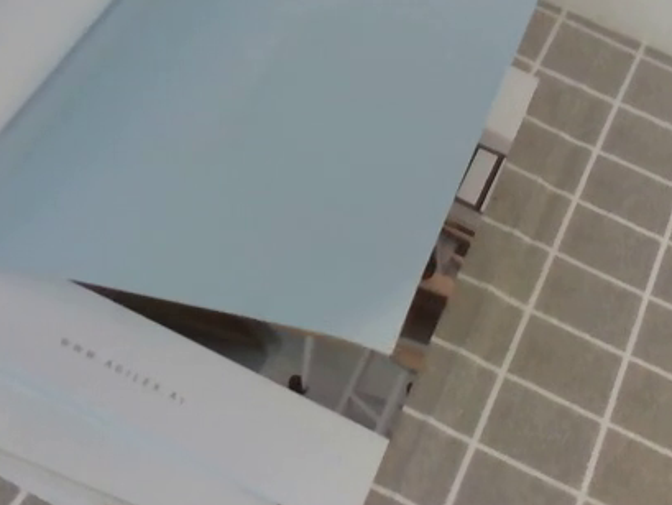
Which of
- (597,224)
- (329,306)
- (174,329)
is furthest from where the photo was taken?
(597,224)

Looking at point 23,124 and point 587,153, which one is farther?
point 587,153

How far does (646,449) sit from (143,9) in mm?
291

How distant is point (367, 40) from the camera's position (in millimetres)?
404

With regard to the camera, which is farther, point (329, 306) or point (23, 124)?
point (23, 124)

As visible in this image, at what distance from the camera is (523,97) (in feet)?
1.678

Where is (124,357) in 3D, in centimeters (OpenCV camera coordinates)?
(-8.1, 4.0, 37.6)

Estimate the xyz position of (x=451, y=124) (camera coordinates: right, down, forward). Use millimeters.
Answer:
(43, -47, 372)

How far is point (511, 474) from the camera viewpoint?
0.391 meters

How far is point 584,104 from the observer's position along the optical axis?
0.521 m

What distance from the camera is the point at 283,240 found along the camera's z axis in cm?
34.2

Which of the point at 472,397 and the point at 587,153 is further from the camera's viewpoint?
the point at 587,153

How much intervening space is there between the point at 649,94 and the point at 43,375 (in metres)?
0.347

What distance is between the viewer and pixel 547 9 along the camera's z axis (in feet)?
1.819

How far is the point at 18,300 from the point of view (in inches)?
14.97

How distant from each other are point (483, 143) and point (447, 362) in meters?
0.123

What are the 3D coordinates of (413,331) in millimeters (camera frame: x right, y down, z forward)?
(33, 33, 415)

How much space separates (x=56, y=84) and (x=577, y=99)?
26.1 cm

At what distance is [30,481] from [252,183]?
133 mm

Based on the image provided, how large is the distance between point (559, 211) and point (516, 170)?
0.029 meters

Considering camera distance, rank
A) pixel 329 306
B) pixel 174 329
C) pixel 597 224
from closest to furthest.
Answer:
pixel 329 306 → pixel 174 329 → pixel 597 224

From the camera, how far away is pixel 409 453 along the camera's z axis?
15.26 inches

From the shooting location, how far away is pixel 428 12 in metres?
0.414
